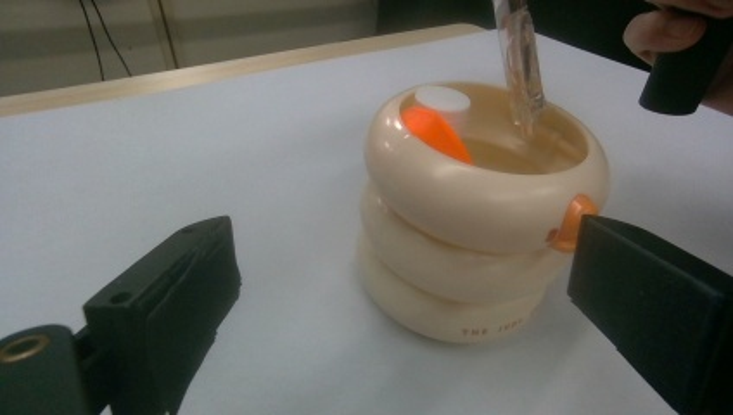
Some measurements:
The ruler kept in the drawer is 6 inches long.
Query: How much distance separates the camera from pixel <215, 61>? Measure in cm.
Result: I'd say 145.2 centimetres.
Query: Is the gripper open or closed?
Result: It is open.
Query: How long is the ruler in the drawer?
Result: The ruler in the drawer is 6 inches long.
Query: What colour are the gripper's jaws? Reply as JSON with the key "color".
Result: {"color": "black"}
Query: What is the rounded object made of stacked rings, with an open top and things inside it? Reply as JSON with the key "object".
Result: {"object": "desktop holder"}
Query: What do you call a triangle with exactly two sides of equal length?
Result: An isosceles triangle
